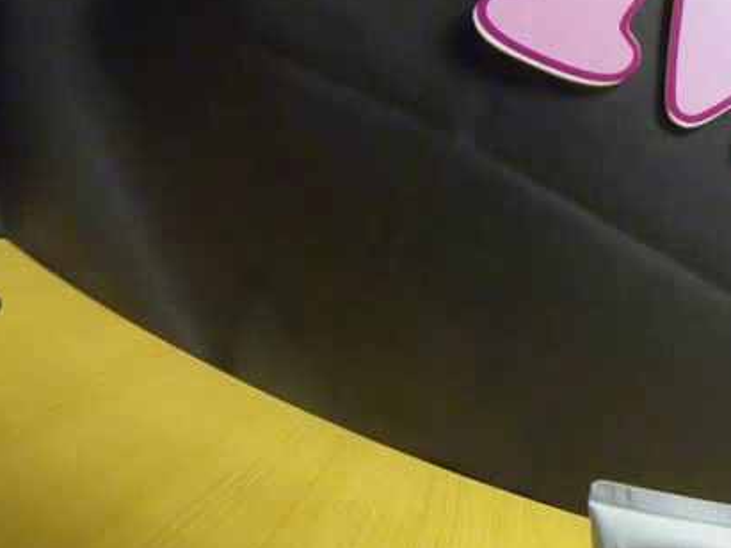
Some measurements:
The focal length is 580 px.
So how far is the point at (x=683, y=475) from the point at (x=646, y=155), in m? I get 0.302 meters.
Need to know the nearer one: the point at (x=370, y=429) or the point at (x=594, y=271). The point at (x=594, y=271).
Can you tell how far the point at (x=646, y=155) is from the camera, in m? Close to 0.351 meters.
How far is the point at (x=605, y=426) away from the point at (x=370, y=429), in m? That's roughly 0.201 meters.
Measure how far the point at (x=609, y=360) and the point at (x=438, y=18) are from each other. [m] About 0.314 meters, straight-line.
